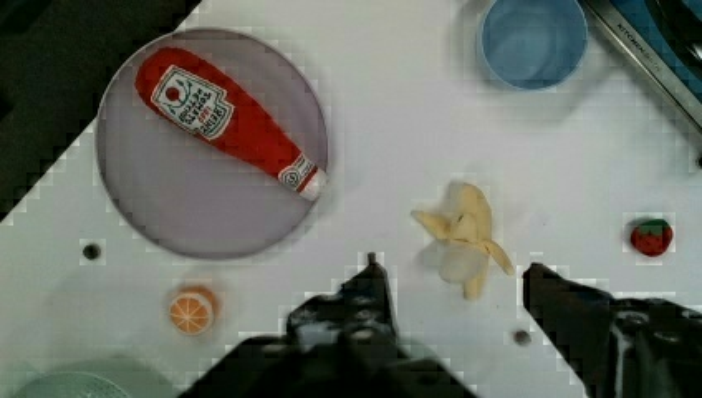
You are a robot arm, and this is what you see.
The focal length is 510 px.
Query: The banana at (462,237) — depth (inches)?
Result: I'd estimate 22.5 in.
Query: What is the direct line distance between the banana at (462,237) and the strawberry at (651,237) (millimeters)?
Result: ~215 mm
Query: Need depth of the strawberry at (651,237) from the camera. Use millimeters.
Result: 579 mm from the camera.
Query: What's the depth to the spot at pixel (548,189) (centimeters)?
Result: Its depth is about 58.2 cm.
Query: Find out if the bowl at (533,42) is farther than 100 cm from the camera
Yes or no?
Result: No.
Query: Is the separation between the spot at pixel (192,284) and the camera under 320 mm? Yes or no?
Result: No.
